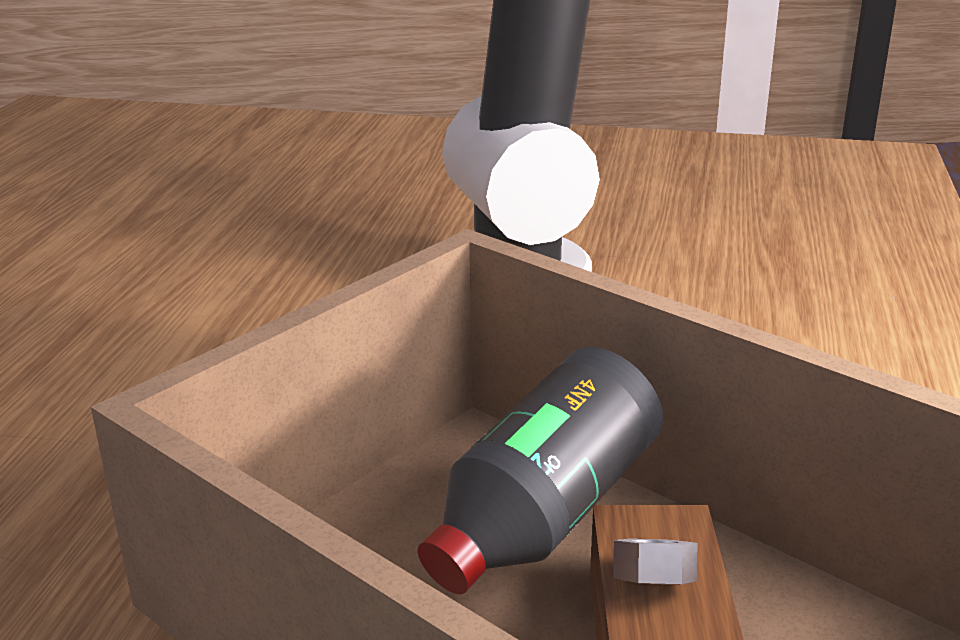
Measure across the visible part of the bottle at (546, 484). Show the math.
Actual size ≈ 6.0 cm
Opposite edges: (491, 429), (580, 519)
Size in pixels = √((580 - 491)² + (519 - 429)²) = 127 px
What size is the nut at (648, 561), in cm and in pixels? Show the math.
Actual size ≈ 3.6 cm
Opposite edges: (614, 560), (696, 563)
Size in pixels = √((696 - 614)² + (563 - 560)²) = 82 px
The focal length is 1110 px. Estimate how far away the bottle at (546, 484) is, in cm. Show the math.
Depth = focal length · actual size / size in pixels = 1110 · 6.0 / 127 = 52.4 cm
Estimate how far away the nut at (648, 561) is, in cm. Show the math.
Depth = focal length · actual size / size in pixels = 1110 · 3.6 / 82 = 48.7 cm
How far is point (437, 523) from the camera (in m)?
0.617
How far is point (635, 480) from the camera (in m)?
0.646
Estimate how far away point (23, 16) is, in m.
2.879
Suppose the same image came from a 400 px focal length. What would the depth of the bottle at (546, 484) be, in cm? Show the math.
Depth = focal length · actual size / size in pixels = 400 · 6.0 / 127 = 18.9 cm
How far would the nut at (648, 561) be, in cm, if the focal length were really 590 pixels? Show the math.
Depth = focal length · actual size / size in pixels = 590 · 3.6 / 82 = 25.9 cm
